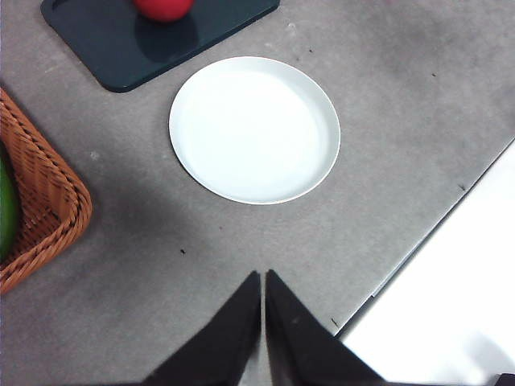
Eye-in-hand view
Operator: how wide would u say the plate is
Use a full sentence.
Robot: The plate has a width of 189mm.
